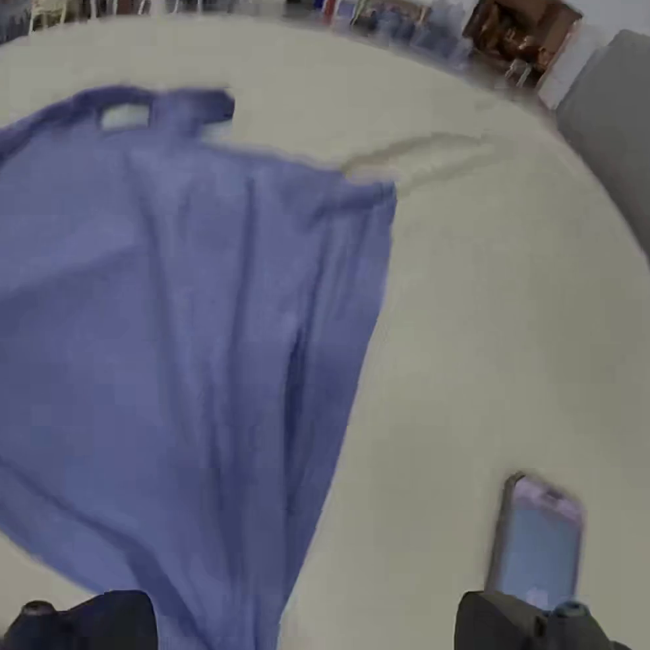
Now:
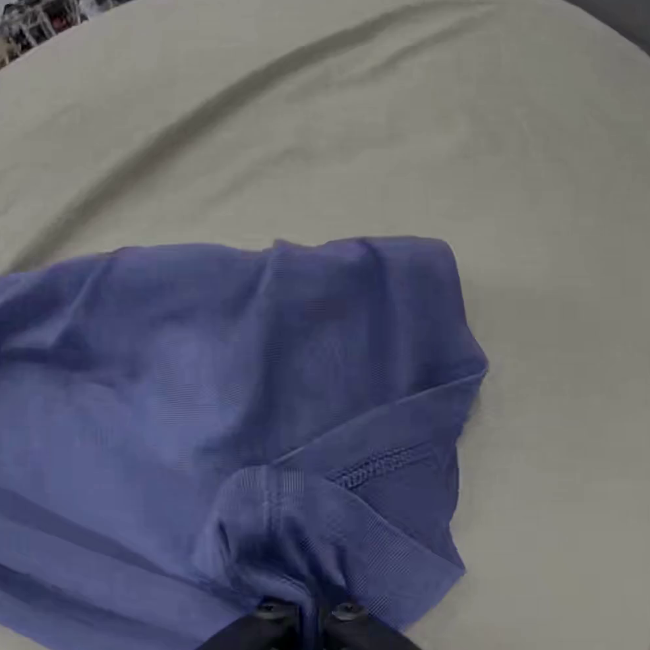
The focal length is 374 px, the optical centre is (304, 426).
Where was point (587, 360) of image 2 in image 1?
[441, 467]
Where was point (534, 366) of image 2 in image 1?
[404, 464]
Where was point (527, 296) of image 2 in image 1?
[412, 421]
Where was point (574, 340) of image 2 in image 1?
[436, 453]
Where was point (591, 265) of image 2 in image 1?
[466, 407]
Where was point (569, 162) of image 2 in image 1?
[482, 327]
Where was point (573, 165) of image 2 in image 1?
[485, 330]
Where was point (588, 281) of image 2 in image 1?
[459, 417]
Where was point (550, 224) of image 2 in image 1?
[447, 374]
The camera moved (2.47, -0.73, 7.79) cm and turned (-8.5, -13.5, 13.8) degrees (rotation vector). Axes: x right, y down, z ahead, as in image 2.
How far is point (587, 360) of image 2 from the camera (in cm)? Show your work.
Match in image 1: (441, 467)
Lens distortion: too large to triangulate
Depth by eye ≈ 11.3 cm
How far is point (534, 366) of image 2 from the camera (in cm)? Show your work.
Match in image 1: (404, 464)
Lens distortion: too large to triangulate
Depth by eye ≈ 11.6 cm
